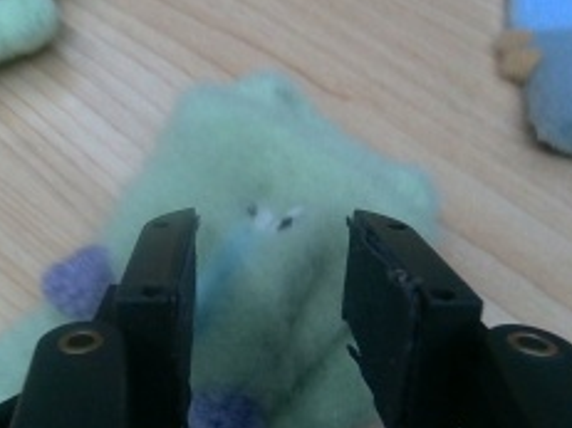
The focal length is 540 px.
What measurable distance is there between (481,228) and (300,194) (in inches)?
3.02

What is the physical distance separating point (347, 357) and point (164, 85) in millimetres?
101

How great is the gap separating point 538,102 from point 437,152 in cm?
3.2

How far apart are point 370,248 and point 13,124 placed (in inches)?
4.50

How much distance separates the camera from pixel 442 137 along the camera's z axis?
0.169 metres

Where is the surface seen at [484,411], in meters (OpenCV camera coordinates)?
(0.024, 0.024, 0.067)

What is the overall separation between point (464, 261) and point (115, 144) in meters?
0.102

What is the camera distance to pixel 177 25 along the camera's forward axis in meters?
0.173

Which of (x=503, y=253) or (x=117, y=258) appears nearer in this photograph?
(x=117, y=258)

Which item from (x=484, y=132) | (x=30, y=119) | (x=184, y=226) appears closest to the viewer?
(x=184, y=226)

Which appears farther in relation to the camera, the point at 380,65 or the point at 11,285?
the point at 380,65

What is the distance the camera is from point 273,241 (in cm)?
9.7

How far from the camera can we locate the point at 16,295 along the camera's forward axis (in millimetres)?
126

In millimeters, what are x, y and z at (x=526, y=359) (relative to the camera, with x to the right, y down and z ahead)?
(28, 17, 66)

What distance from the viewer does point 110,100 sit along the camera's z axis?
0.156 metres

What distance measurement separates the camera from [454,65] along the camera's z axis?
7.23 inches

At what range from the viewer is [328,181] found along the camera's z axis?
0.101 m

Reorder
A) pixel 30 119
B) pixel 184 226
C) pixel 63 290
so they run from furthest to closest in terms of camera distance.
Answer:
1. pixel 30 119
2. pixel 63 290
3. pixel 184 226

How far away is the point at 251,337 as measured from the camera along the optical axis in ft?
0.307

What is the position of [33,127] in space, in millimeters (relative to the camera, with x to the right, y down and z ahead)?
(-73, -25, 148)

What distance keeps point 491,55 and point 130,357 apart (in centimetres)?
16.6

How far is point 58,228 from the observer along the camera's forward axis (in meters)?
0.135

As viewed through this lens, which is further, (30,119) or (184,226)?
(30,119)
